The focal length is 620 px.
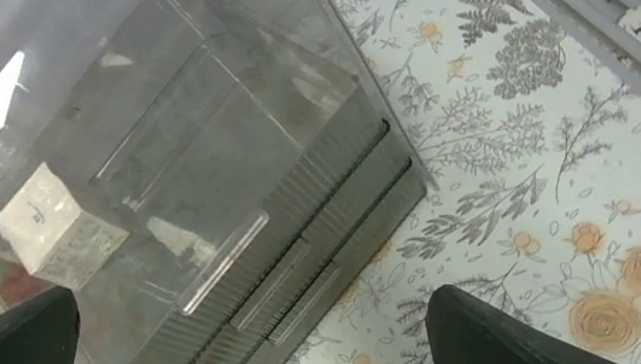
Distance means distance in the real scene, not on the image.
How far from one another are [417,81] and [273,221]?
0.224 m

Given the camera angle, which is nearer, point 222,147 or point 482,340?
point 482,340

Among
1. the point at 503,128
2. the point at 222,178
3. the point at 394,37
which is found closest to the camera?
the point at 222,178

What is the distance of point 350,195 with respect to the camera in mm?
383

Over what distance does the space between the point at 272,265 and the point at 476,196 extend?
170 millimetres

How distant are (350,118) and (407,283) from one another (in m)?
0.156

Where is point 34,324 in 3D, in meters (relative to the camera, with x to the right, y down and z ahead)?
(-0.056, 0.028, 0.113)

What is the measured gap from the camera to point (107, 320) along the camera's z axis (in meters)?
0.326

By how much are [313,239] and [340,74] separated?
0.103 metres

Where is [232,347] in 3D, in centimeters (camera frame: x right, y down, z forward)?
(-5.6, 10.4, 37.7)

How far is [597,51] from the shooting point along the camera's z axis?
1.515 feet

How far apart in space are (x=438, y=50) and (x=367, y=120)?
18.2 cm

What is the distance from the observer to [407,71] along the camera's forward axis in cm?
51.5

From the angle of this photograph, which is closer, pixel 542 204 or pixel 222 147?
pixel 222 147

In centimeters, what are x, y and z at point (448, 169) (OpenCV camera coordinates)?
(9.2, -0.8, 46.8)

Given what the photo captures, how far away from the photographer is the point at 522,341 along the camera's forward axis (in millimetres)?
106

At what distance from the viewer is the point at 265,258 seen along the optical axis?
13.76 inches

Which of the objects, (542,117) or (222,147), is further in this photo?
(542,117)

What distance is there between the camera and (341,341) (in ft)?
1.463

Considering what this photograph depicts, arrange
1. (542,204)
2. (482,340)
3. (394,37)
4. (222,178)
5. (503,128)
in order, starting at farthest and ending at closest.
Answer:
(394,37), (503,128), (542,204), (222,178), (482,340)

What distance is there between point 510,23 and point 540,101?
0.241 ft

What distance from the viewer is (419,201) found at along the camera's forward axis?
0.466 meters

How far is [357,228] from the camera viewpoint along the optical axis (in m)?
0.411
